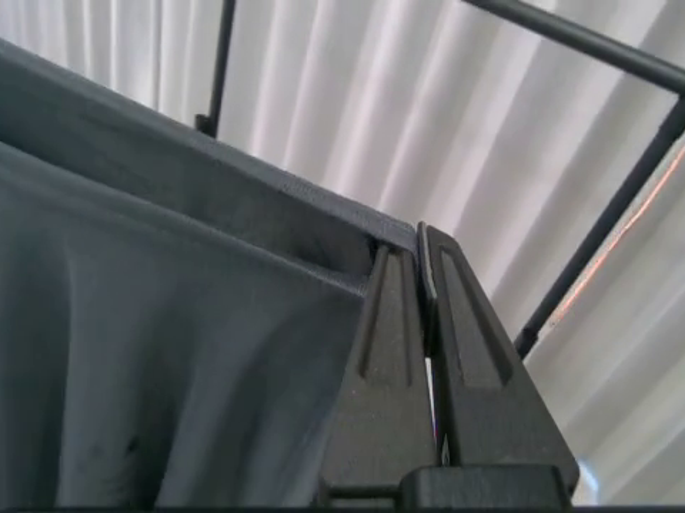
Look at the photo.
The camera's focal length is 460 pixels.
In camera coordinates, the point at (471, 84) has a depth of 1.21 m.
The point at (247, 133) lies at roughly 1.77 m from the camera.
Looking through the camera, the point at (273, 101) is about 1.66 m away.
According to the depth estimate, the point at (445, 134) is 1.31 m from the camera.
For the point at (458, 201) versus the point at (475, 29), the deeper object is the point at (458, 201).
